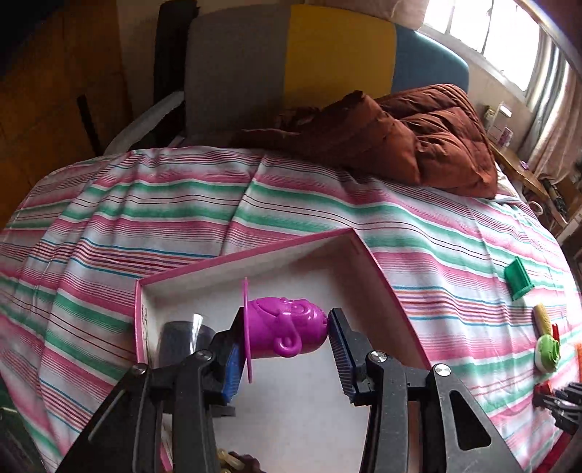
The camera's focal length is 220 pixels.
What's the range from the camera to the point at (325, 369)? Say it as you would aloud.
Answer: fifteen centimetres
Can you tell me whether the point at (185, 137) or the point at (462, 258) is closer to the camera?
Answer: the point at (462, 258)
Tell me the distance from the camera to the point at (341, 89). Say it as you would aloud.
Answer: sixty centimetres
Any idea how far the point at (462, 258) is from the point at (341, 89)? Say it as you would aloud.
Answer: sixty-nine centimetres
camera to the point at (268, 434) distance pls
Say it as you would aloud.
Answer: twelve centimetres
